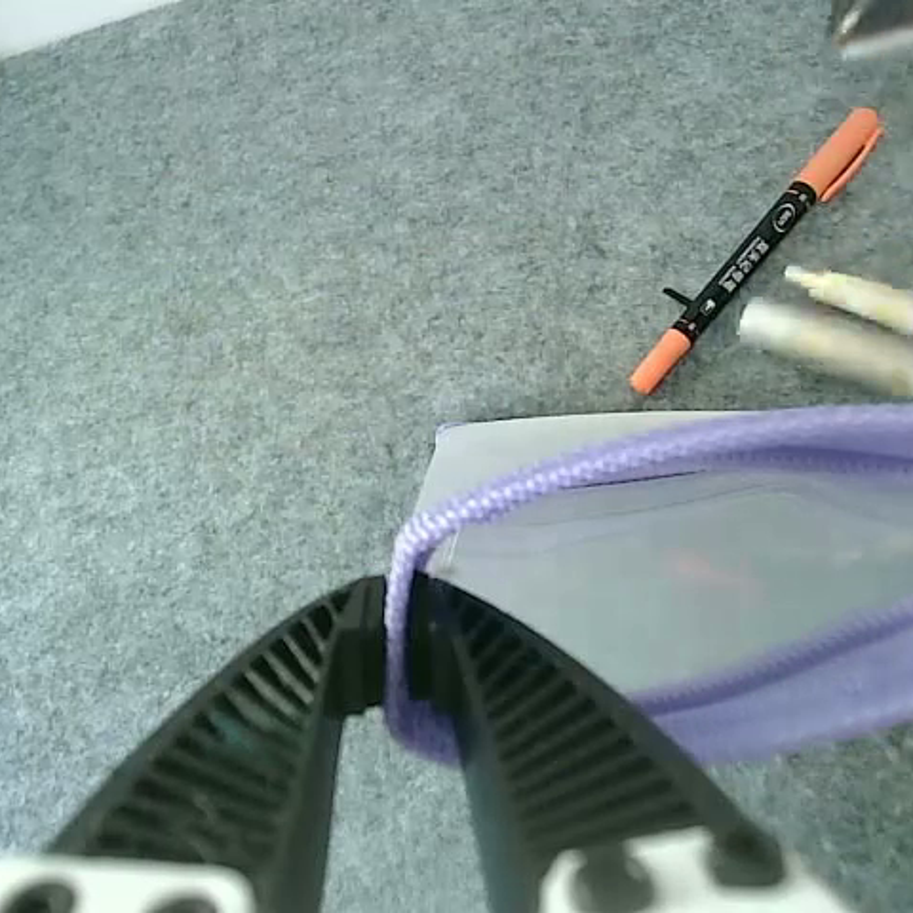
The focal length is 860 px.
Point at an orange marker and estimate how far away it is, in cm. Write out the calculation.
Location: (843, 153)
Opposite edges: (651, 350), (874, 110)
Span in pixels = √((874 − 651)² + (350 − 110)²) = 328 px
Real span ≈ 10.5 cm
Depth = focal length × real span ÷ span in pixels = 860 × 10.5 ÷ 328 = 27.5 cm
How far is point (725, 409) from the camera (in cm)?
27.9
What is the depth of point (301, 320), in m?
0.296
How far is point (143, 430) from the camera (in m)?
0.297
